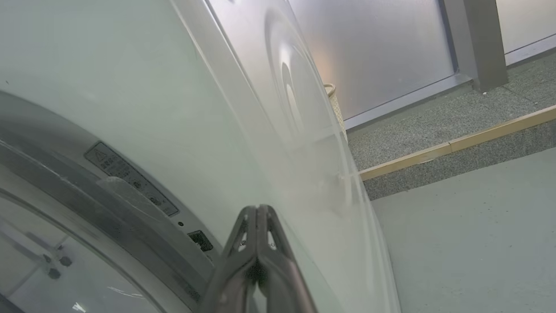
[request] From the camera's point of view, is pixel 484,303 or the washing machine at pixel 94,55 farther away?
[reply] pixel 484,303
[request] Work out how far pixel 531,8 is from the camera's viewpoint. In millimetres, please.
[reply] roughly 844 millimeters
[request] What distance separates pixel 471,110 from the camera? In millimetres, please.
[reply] roughly 799 millimeters
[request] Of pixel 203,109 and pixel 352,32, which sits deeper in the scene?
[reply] pixel 352,32
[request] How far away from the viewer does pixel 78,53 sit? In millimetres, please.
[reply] roughly 137 millimeters
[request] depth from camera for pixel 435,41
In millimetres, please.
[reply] roughly 914 millimeters
